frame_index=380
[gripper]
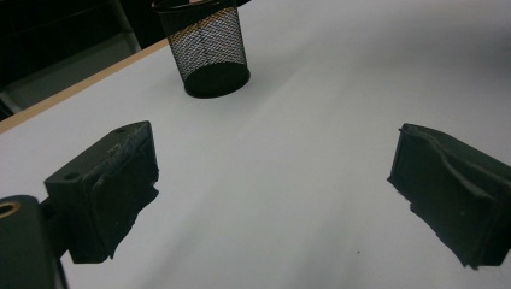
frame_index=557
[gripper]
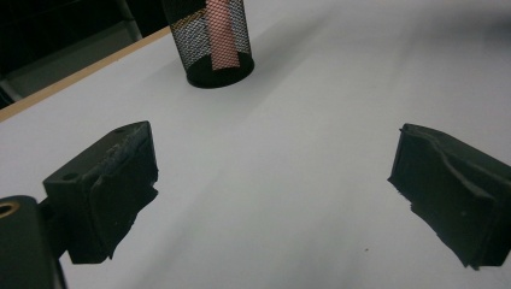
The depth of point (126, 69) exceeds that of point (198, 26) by 4.8 inches.
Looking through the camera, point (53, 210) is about 2.5 inches away.
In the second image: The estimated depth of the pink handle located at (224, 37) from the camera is 10.4 inches.
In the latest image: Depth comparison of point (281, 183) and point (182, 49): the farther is point (182, 49).
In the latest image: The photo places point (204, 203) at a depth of 7.0 inches.
